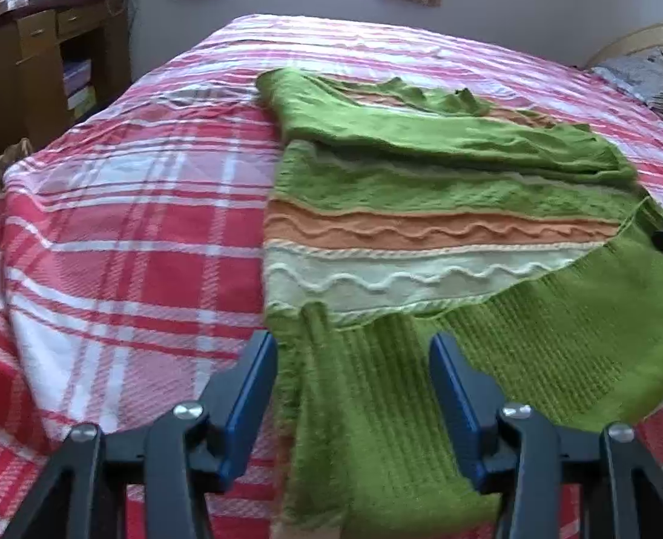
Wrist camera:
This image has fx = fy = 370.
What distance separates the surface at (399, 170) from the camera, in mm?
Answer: The camera is 259 millimetres from the surface at (399, 170).
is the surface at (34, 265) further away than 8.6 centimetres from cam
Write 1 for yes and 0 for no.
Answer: 1
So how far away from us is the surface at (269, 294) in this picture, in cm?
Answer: Depth: 16.5 centimetres.
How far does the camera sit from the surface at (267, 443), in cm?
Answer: The surface at (267, 443) sits about 13.2 centimetres away.
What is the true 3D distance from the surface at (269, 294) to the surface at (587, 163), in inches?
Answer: About 14.0 inches apart.
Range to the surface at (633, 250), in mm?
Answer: Maybe 211 millimetres.
